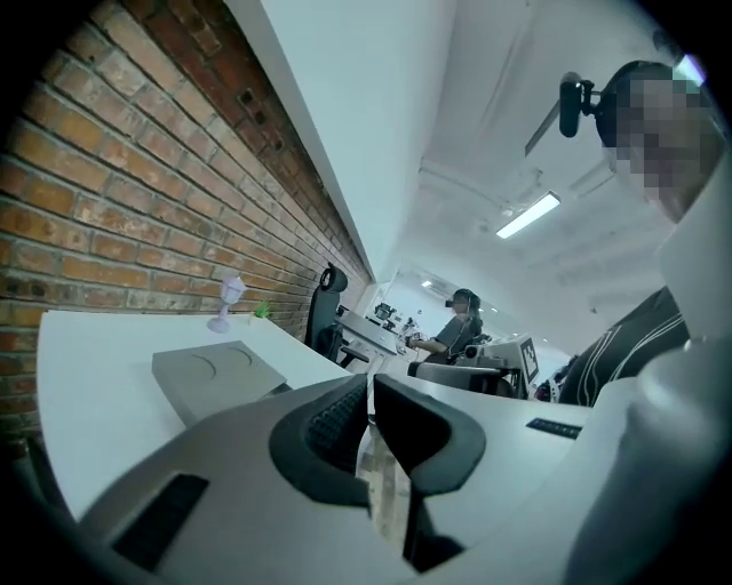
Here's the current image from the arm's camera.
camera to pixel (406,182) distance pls Estimated at 159.2cm.
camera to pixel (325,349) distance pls Estimated at 94.9cm.
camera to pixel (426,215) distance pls Estimated at 305.2cm.
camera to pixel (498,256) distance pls Estimated at 290.8cm.
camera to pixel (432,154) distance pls Estimated at 161.8cm.
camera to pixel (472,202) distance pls Estimated at 208.1cm.
